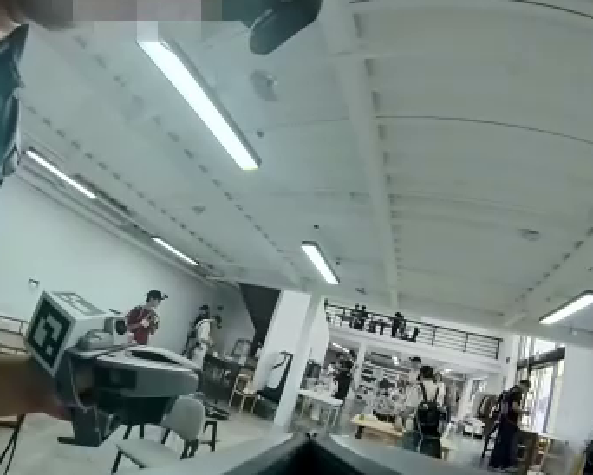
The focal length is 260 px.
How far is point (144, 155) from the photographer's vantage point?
2.906m

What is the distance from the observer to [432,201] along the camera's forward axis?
85.68 inches

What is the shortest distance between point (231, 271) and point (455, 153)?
15.459 feet

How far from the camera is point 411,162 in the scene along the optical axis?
1.908m

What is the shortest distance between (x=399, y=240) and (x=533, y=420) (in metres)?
5.991

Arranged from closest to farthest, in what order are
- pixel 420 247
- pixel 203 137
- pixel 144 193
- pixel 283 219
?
pixel 203 137 < pixel 420 247 < pixel 283 219 < pixel 144 193

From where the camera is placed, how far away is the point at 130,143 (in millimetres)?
2740

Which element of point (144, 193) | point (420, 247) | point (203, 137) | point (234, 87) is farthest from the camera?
point (144, 193)

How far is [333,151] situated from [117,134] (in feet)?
7.695

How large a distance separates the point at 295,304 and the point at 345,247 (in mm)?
2602

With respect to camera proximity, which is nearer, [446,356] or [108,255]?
[108,255]

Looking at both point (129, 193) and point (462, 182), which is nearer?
point (462, 182)

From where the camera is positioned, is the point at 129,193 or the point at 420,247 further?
the point at 129,193

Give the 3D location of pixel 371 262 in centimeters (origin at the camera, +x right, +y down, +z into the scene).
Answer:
(107.4, 33.3, 364.8)

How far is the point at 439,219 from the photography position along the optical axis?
2.332m

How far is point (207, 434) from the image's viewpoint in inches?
105.98

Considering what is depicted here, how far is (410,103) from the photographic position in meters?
1.519

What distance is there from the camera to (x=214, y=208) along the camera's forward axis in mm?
3651

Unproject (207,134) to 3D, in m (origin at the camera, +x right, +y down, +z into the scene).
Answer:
(-0.795, -0.950, 2.364)

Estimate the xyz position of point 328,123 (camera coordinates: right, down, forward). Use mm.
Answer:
(218, -818, 1889)

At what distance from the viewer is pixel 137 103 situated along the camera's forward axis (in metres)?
2.169

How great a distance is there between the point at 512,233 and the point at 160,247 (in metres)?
5.436

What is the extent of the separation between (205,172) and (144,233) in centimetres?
261.1
